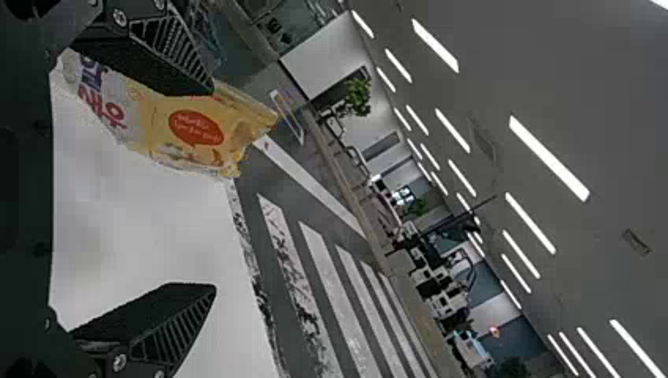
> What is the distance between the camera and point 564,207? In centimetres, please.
432 centimetres
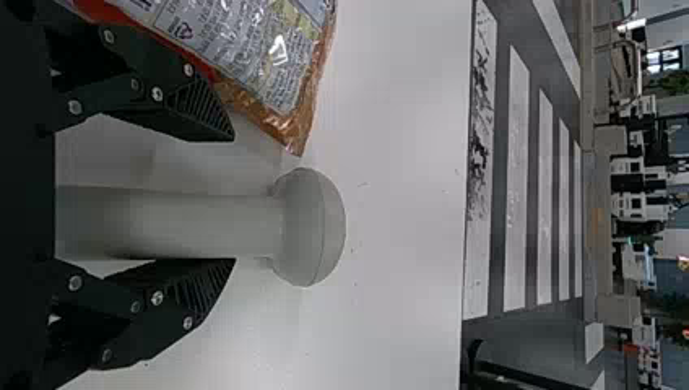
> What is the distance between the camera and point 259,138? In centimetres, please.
24 centimetres
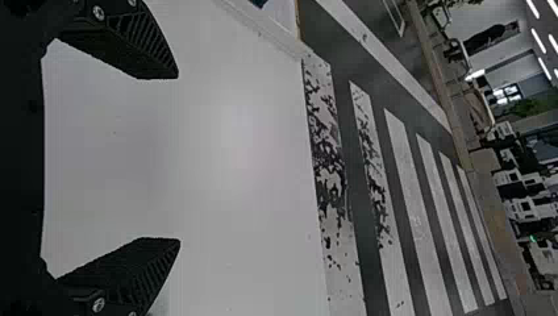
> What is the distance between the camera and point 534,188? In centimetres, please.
746 centimetres
